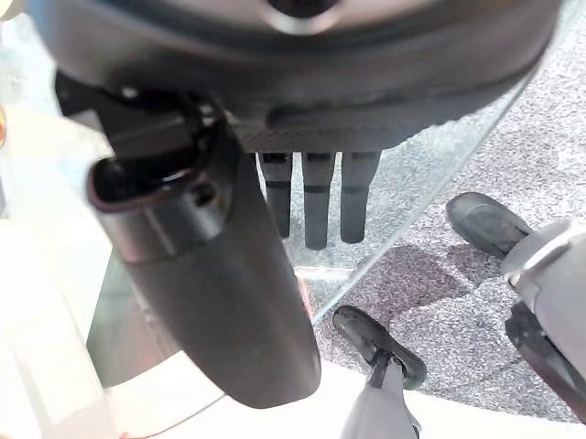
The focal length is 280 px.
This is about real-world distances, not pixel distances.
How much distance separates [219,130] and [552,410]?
75.5 centimetres

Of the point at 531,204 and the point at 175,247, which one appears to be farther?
the point at 531,204

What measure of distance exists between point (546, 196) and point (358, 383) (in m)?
0.543

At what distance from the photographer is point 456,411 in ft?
1.860

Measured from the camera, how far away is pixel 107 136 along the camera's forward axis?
0.060 metres

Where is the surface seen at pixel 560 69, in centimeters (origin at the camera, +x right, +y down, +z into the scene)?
(46.9, -28.0, 47.1)

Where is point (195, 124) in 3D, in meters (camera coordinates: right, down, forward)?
(-0.022, -0.024, 0.063)

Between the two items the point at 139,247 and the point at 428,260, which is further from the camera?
the point at 428,260

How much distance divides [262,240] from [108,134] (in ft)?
0.138

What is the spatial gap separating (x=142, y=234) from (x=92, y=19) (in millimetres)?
40

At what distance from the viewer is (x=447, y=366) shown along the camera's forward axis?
0.568 m

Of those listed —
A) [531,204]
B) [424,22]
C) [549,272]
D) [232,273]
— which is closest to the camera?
[424,22]

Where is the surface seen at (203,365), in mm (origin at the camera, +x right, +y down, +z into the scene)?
(-25, 39, 79)

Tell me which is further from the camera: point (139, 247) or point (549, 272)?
point (549, 272)

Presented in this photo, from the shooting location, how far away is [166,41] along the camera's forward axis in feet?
0.164

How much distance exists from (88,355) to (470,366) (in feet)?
2.130

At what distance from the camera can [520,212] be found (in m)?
0.514

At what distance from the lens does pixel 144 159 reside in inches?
2.49

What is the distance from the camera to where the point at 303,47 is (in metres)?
0.050

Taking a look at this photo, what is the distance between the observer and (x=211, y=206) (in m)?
0.062

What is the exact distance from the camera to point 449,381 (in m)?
0.570

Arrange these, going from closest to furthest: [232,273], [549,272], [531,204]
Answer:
1. [232,273]
2. [549,272]
3. [531,204]

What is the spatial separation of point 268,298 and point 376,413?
1.252ft
